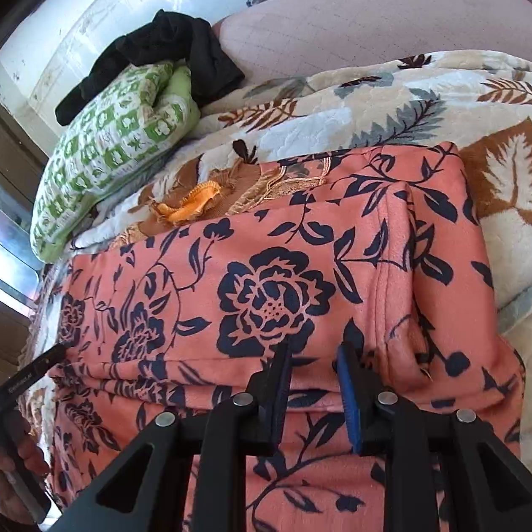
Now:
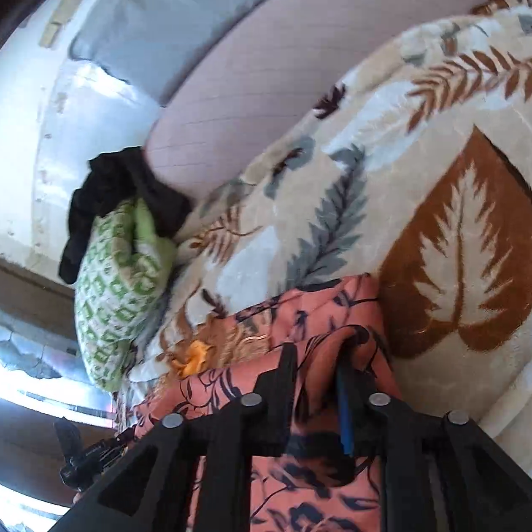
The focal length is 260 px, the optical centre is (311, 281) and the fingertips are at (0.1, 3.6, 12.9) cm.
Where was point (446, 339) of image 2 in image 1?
[508, 212]
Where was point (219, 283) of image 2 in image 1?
[260, 138]
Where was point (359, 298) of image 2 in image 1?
[452, 152]
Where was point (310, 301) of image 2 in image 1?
[393, 151]
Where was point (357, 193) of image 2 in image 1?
[435, 113]
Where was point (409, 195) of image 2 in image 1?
[477, 129]
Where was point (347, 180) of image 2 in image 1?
[428, 103]
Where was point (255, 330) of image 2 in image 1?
[305, 173]
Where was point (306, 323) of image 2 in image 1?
[393, 159]
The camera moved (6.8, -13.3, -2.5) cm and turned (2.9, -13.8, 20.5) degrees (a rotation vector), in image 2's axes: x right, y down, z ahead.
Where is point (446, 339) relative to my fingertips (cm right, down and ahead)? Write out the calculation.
Same point in image 1: (508, 212)
Lens distortion: too large to triangulate
Depth ~ 13.9 cm
Right of the camera ~ 8.2 cm
Down from the camera ~ 3.5 cm
Offset = (right, down, depth) - fingertips = (8.2, 3.5, 13.9) - (0.1, 3.6, 12.9) = (8.1, -0.1, 1.0) cm
Between the fingers? no
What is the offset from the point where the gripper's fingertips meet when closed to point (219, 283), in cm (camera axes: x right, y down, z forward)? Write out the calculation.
Same point in image 1: (260, 138)
Lens distortion: too large to triangulate
Depth ~ 30.0 cm
Right of the camera ~ -11.2 cm
Down from the camera ~ 0.3 cm
Offset = (right, down, depth) - fingertips = (-11.2, 0.3, 30.0) - (0.1, 3.6, 12.9) = (-11.3, -3.3, 17.1) cm
Between the fingers? no
